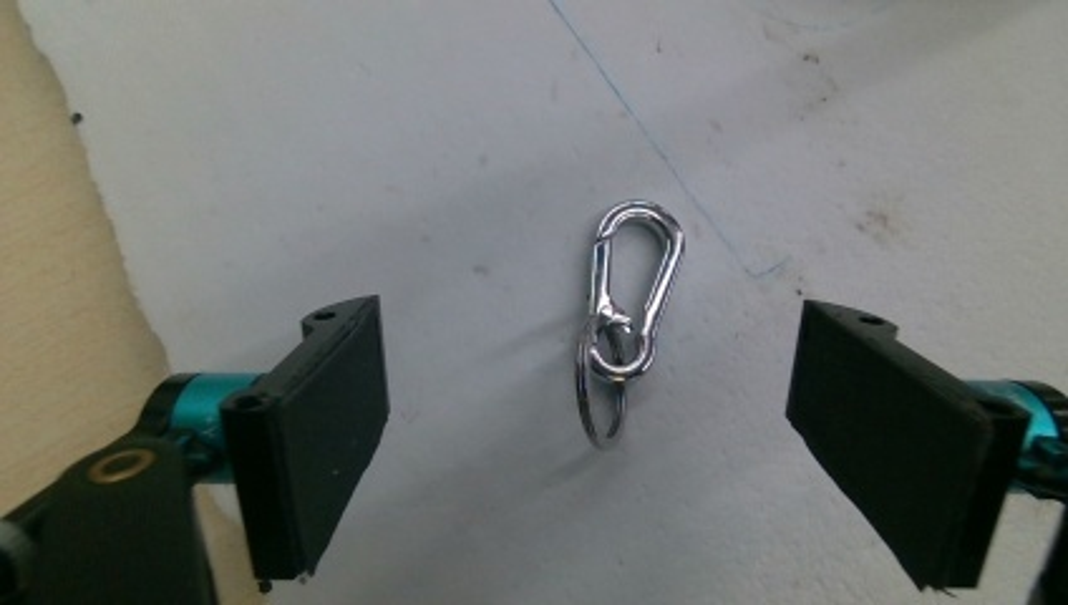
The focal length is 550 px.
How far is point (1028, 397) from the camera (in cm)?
7.1
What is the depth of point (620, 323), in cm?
14.1
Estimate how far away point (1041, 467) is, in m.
0.066
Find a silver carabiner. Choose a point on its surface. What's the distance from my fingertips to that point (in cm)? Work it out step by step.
Where the fingertips would meet: pixel (580, 338), depth ≈ 11.4 cm
Silver carabiner: pixel (610, 321), depth ≈ 14.1 cm
Forward = object depth - fingertip depth = 14.1 - 11.4 = 2.7 cm
Right of the fingertips ≈ 1.0 cm
Down from the fingertips ≈ -0.3 cm
Straight-line distance = √(forward² + right² + down²) = √(2.7² + 1.0² + (-0.3)²) = 2.9 cm
